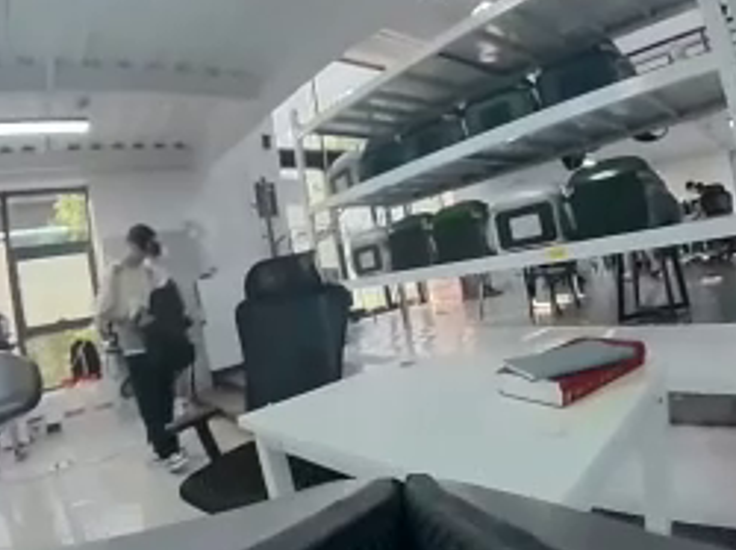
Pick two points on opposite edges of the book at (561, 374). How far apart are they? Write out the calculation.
Real size ≈ 29.4 cm
Opposite edges: (503, 393), (643, 349)
Size in pixels = sqrt((643 - 503)^2 + (393 - 349)^2) = 147 px
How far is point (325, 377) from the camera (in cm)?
166.0
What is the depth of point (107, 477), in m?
2.81
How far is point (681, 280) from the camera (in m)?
3.46
